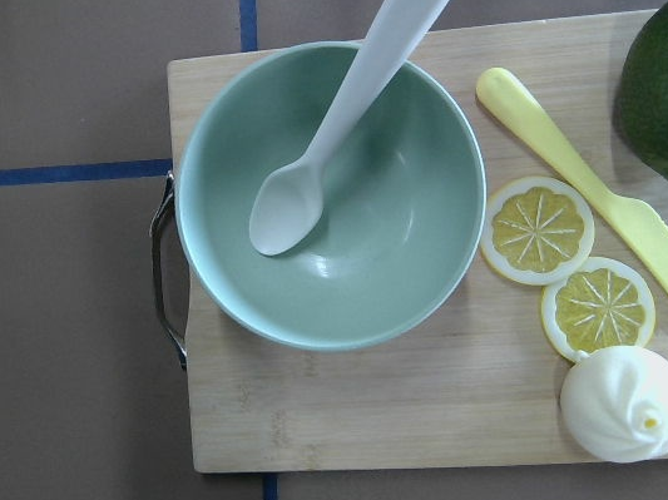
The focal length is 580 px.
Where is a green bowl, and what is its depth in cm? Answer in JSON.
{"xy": [390, 247], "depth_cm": 29.1}
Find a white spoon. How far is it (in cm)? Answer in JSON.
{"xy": [287, 207], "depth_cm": 29.5}
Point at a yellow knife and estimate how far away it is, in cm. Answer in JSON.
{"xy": [501, 93], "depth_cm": 31.3}
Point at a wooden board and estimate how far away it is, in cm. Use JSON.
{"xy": [460, 391], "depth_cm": 31.9}
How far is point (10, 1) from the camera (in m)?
0.365
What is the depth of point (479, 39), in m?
0.320
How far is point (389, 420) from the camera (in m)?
0.323
